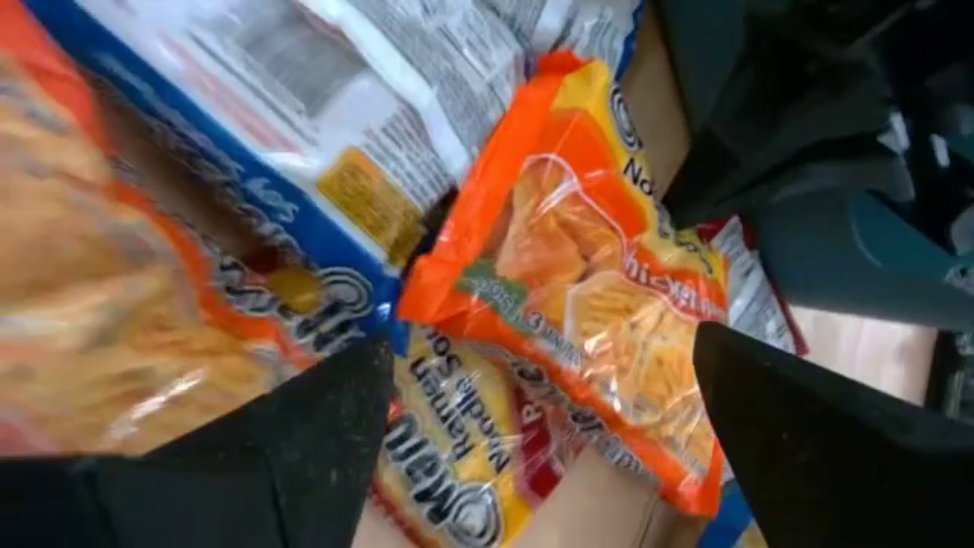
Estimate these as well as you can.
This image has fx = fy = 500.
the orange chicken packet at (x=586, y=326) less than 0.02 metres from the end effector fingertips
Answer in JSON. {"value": false}
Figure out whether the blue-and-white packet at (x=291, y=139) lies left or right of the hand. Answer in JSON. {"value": "left"}
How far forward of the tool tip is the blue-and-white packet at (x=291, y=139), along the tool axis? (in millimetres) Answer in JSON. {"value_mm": 18}
